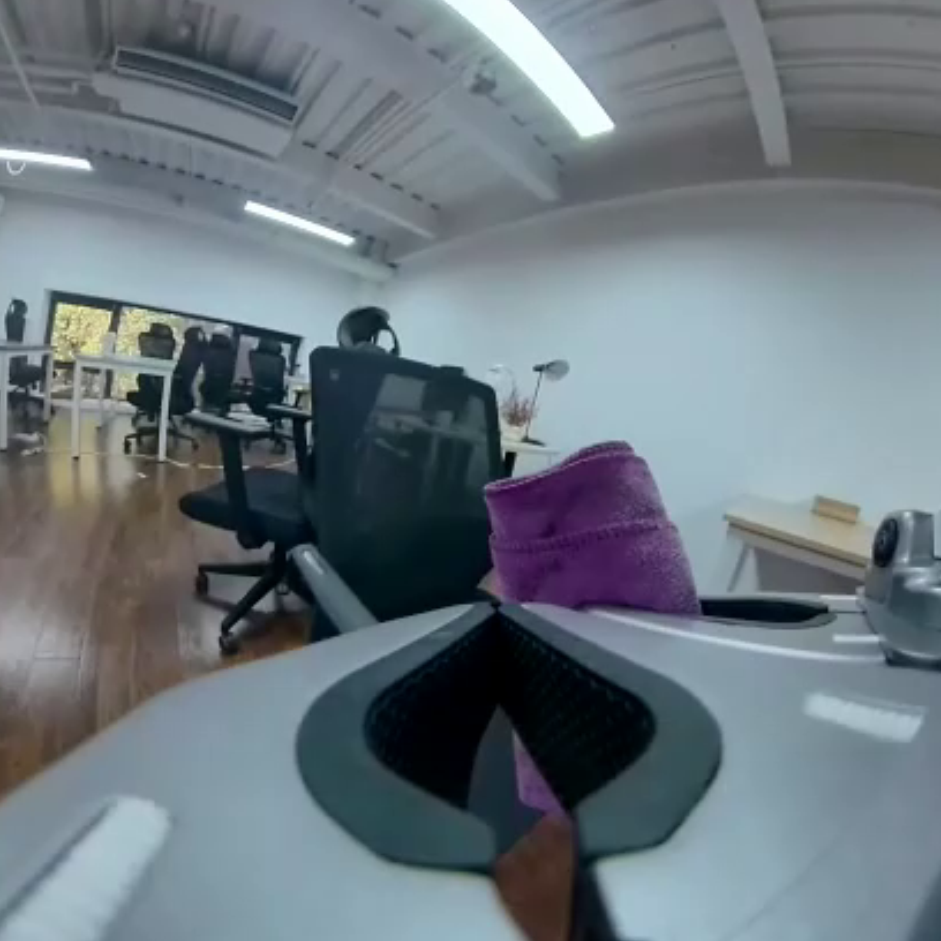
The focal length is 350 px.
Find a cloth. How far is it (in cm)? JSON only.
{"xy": [582, 531], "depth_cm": 13.3}
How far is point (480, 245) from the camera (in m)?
3.275
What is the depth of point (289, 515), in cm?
99.2
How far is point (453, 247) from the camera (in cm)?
359.3
